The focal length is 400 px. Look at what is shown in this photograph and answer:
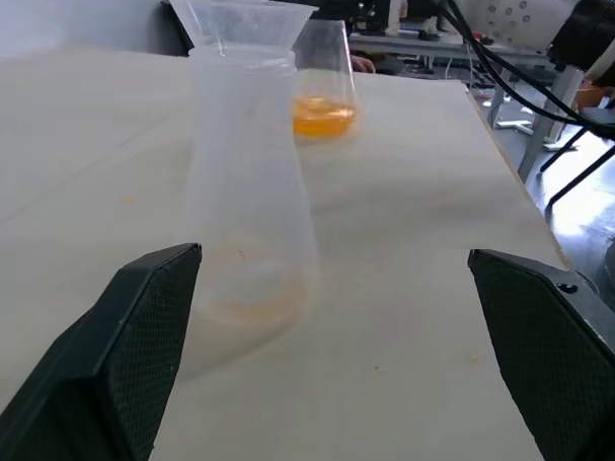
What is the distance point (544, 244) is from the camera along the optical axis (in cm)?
31.1

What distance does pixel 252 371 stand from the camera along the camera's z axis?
0.20 meters

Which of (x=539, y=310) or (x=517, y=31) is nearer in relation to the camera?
(x=539, y=310)

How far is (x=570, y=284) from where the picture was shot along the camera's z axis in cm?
7.3

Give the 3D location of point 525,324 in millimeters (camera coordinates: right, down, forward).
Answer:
(44, 19, 79)

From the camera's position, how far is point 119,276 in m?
0.08

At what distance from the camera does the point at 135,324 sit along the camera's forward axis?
0.07 m

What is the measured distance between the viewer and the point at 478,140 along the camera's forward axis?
500mm

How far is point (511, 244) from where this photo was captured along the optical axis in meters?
0.31

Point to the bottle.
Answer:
[246, 193]

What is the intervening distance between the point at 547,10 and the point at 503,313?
0.34 m

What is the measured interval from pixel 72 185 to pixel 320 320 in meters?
0.26

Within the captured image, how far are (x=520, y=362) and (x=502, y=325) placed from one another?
0.033ft

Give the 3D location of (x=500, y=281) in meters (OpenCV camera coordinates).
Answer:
(0.044, 0.012, 0.091)

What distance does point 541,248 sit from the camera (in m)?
0.30

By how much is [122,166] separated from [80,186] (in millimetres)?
48

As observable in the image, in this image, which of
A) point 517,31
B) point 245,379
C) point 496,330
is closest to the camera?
point 496,330

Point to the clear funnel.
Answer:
[242,19]

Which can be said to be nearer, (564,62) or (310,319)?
(310,319)
